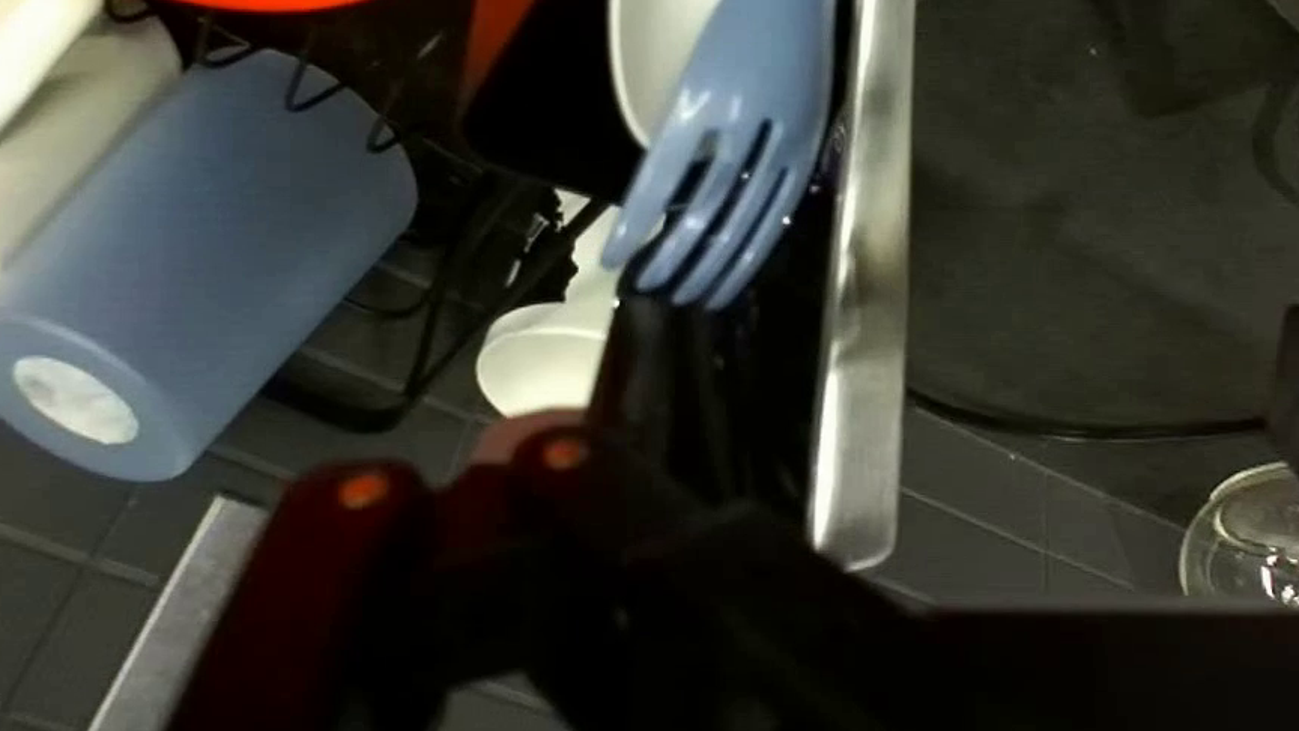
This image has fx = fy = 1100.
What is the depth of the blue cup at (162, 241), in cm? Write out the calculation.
Real span ~ 7.8 cm
Opposite edges: (91, 176), (287, 355)
Span in the image = sqrt((287 - 91)**2 + (355 - 176)**2) = 265 px
Distance from the camera = focal length * real span / span in the image = 1100 * 7.8 / 265 = 32.4 cm
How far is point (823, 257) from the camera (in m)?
0.178
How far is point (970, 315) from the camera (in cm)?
49.7
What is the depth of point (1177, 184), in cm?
41.4
